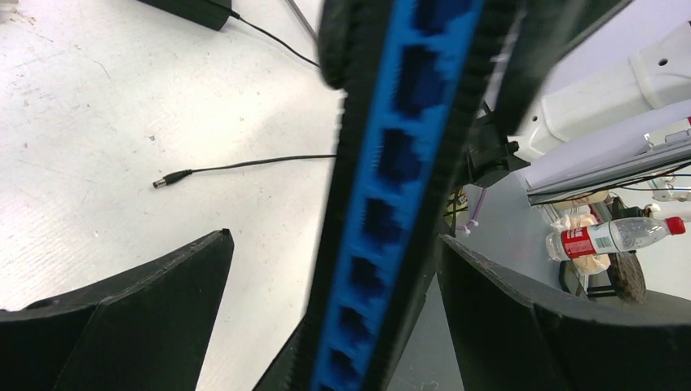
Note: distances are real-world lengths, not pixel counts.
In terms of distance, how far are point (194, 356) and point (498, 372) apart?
0.092 m

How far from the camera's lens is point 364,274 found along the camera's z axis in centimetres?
7.2

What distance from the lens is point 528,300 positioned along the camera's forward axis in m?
0.078

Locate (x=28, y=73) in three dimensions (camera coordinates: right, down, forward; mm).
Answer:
(-241, -97, 266)

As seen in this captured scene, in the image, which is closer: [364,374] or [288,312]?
[364,374]

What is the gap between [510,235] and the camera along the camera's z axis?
685 millimetres

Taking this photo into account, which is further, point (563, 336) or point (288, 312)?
point (288, 312)

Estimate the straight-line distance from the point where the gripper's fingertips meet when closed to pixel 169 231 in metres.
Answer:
0.208

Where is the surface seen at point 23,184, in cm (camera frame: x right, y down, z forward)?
(-22.7, -1.1, 24.7)

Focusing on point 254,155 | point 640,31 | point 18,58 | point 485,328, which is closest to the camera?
point 485,328

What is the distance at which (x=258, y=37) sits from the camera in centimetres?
42.3

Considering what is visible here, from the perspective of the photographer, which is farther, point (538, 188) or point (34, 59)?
point (538, 188)

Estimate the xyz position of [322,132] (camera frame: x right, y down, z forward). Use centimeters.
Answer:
(-2.7, -8.5, 44.5)

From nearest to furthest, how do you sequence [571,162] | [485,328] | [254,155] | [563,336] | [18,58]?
1. [563,336]
2. [485,328]
3. [18,58]
4. [254,155]
5. [571,162]

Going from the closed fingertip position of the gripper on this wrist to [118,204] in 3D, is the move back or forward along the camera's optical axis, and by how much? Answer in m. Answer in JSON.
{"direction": "forward", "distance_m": 0.132}

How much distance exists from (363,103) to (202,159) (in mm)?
308

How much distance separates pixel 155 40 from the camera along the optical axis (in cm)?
33.8

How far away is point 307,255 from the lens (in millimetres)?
381

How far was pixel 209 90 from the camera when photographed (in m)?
0.360

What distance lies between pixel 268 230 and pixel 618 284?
6.152 ft

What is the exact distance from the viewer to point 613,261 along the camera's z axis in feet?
5.345

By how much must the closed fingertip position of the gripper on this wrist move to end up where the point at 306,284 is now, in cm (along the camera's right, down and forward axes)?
(-3.3, 7.2, 22.1)

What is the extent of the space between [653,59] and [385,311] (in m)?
0.426

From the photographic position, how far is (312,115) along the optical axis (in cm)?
44.3

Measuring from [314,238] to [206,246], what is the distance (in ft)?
0.888

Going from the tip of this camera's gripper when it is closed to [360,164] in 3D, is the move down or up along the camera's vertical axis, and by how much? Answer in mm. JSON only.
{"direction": "up", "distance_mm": 23}

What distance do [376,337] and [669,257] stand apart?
9.545 feet
